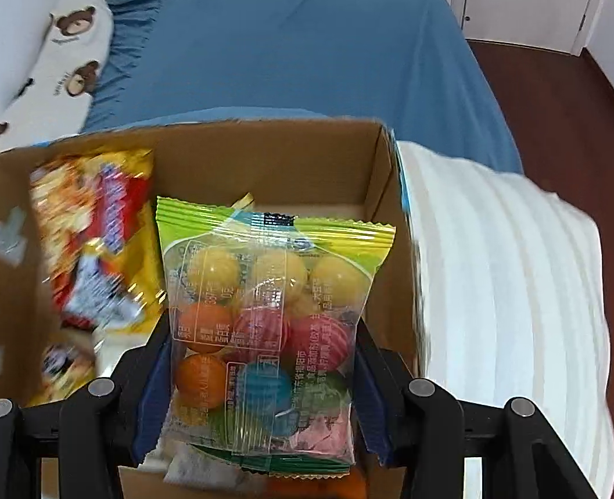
1. Camera-to-surface at 521,117 range (m)? No need to be exact.
1.18 metres
2. Would you say the surface at 132,86 sits under 1.6 metres away from the camera? Return a boolean.
True
3. How far is the surface at 276,0 from me, looking through this camera (m)? No need to be exact.
0.88 metres
4. Does the surface at 455,282 fall at a range of less than 0.6 metres from the camera? Return a boolean.
True
5. State how much farther from the camera the surface at 198,56 is than the surface at 470,474. I need it in m. No need to be exact.
0.61 metres
